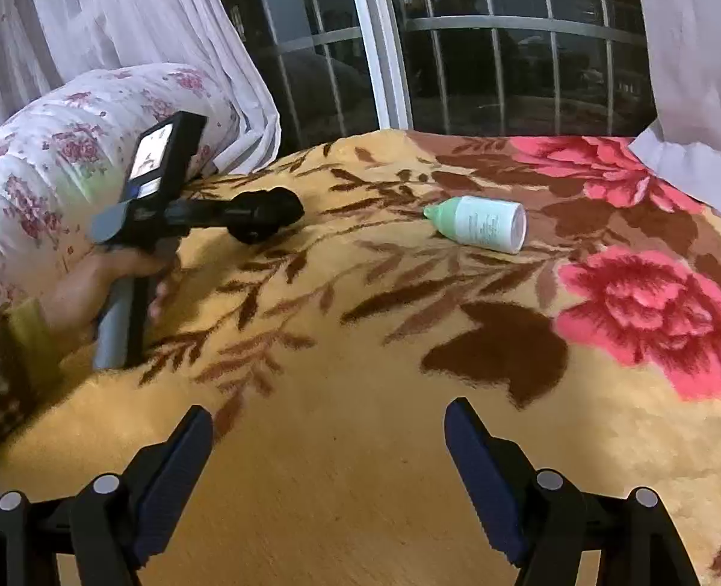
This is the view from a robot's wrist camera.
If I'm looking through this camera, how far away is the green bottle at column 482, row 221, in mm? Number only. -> 313
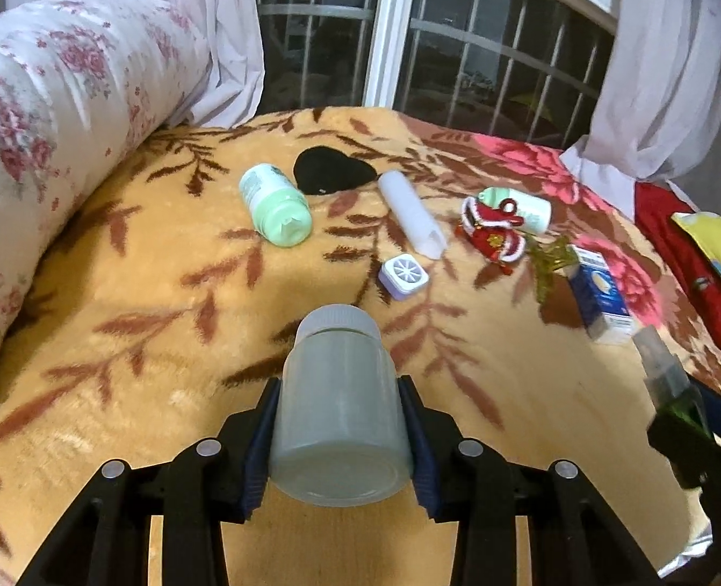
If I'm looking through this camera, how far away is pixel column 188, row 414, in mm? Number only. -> 148
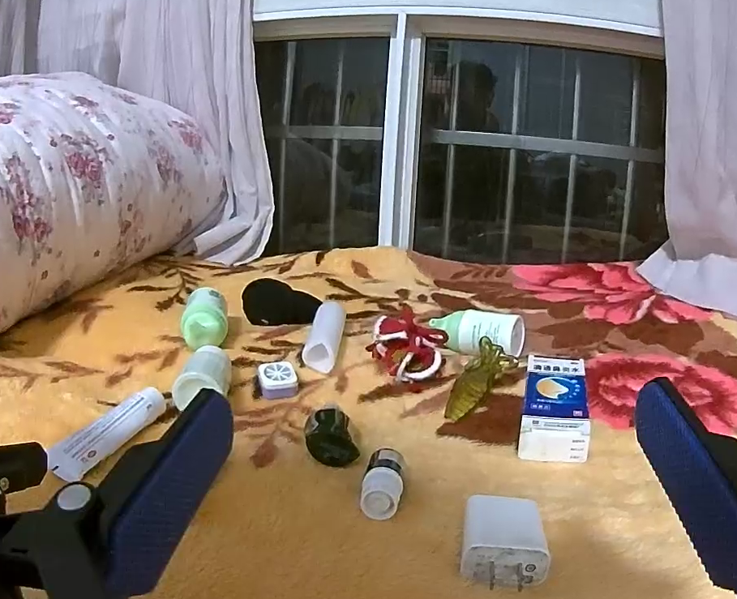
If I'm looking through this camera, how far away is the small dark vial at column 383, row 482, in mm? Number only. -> 260
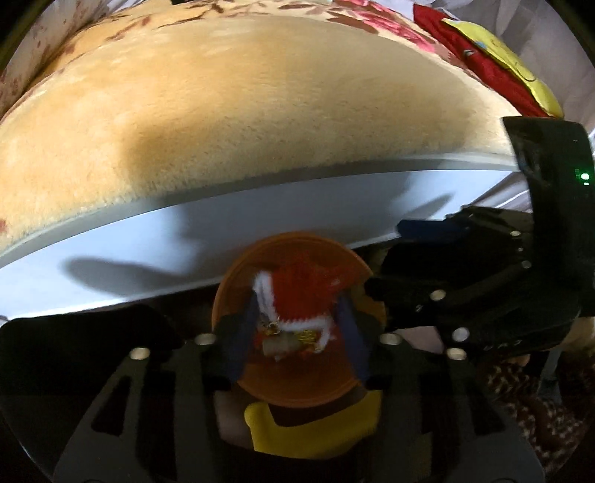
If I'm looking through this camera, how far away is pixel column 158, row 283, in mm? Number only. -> 347
